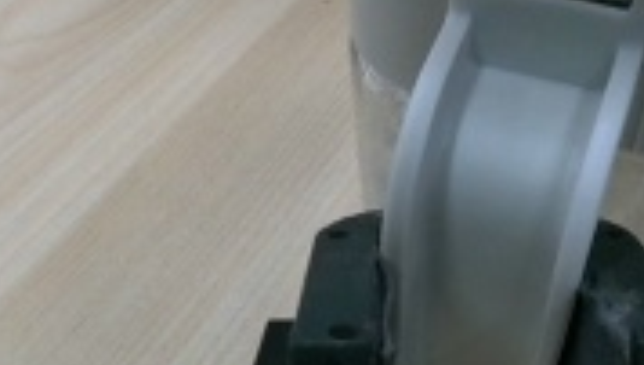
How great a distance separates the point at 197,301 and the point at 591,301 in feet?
0.384

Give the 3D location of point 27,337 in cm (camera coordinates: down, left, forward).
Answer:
(3.5, 6.4, 17.9)

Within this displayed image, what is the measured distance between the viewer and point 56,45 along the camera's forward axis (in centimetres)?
24.6

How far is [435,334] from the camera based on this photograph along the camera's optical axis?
3.51 inches

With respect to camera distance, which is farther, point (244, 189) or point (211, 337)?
point (244, 189)

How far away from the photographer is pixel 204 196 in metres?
0.201

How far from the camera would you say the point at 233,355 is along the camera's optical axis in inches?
6.74

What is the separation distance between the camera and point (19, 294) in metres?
0.187

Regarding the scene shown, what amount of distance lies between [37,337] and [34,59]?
0.097 metres

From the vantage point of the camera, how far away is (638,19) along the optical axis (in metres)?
0.074

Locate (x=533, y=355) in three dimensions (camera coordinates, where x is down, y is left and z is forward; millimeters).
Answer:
(20, -24, 86)

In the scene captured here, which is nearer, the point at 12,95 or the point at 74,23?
the point at 12,95

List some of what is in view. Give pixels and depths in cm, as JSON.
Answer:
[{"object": "jug handle", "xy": [490, 236], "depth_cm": 8.2}]

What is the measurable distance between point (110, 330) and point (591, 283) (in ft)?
0.407

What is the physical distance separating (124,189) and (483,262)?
0.457 feet

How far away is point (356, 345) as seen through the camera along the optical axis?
0.074 meters

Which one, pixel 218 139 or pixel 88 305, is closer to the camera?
pixel 88 305

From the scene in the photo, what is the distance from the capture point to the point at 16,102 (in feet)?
0.756
